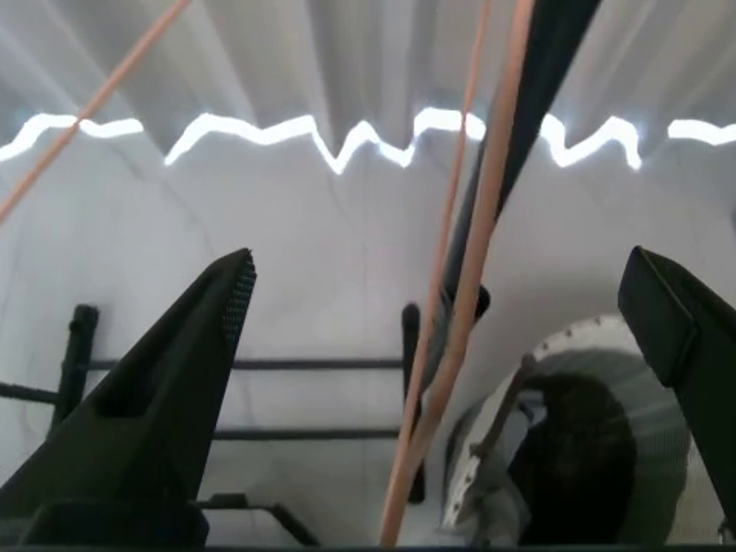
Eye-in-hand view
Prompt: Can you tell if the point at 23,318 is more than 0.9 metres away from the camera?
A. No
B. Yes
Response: B

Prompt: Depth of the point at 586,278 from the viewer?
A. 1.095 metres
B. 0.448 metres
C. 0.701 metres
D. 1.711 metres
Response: A

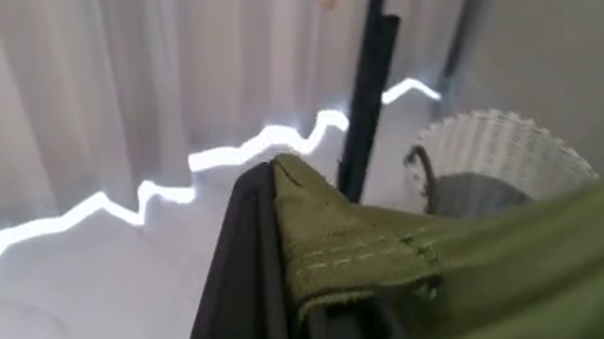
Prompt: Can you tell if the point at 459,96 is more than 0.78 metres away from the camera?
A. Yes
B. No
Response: A

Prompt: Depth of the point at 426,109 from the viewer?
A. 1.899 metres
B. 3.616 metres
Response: A

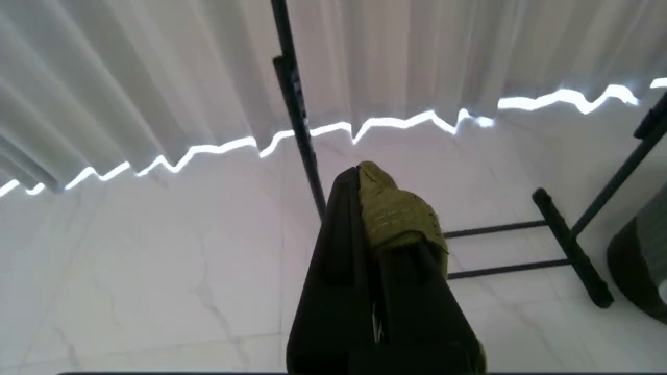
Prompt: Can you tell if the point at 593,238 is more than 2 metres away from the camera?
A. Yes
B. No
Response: B

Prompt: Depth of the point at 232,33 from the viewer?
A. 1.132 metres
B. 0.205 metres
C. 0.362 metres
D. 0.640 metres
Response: A

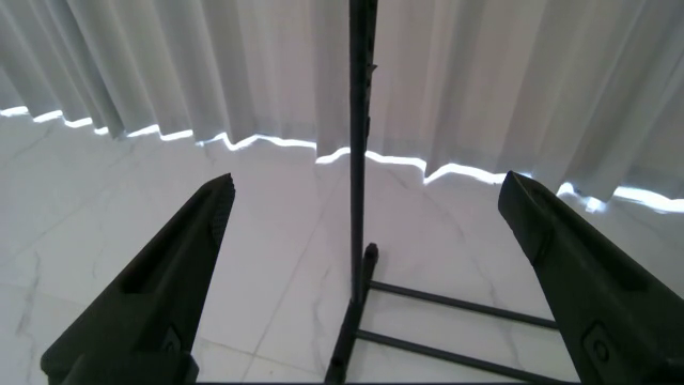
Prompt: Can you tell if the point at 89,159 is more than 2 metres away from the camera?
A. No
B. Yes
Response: A

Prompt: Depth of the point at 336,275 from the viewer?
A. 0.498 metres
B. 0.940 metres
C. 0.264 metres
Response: B

